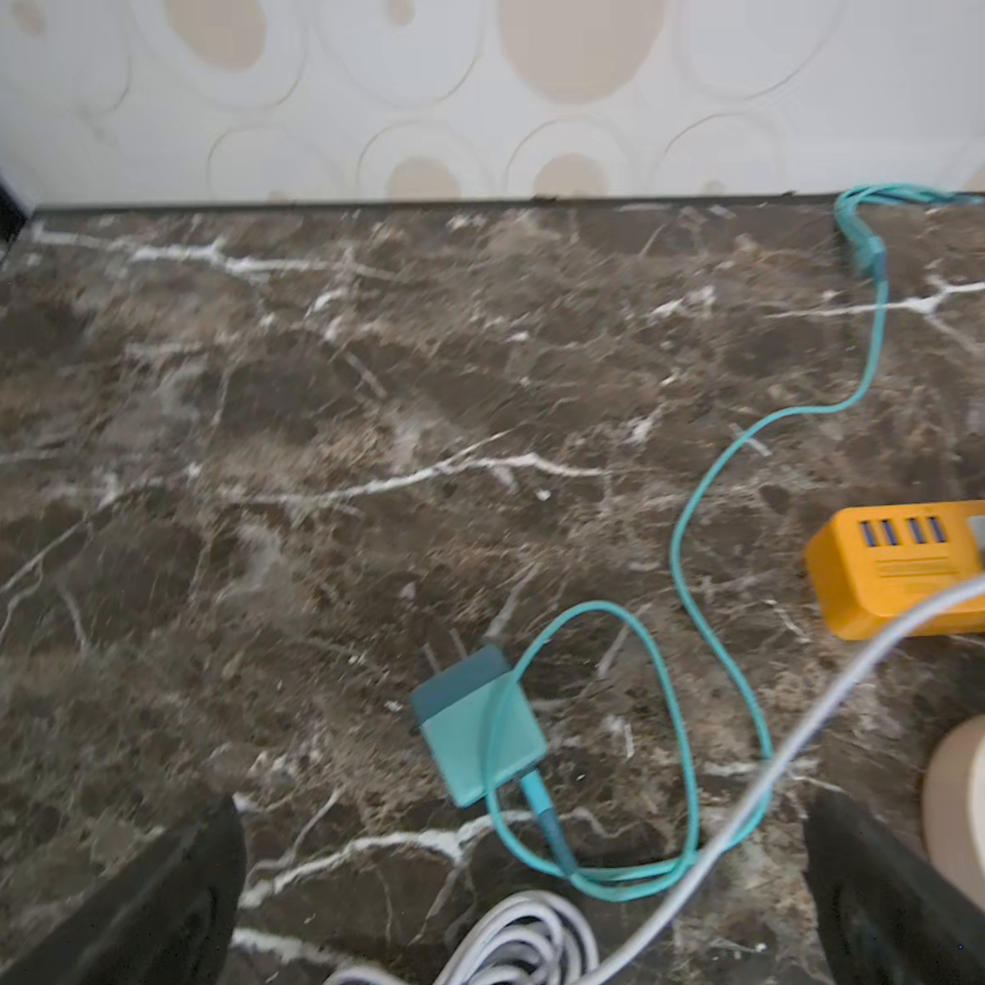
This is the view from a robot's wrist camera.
Are the gripper fingertips closer than 160 millimeters to the orange power strip? True or false?
false
What's the approach-axis offset to the teal square plastic plug near [458, 697] from the fingertips (mm)? A rough figure will do.
Close to 110 millimeters.
The teal square plastic plug near [458, 697], relative to the gripper: left side or right side?
Hmm, left.
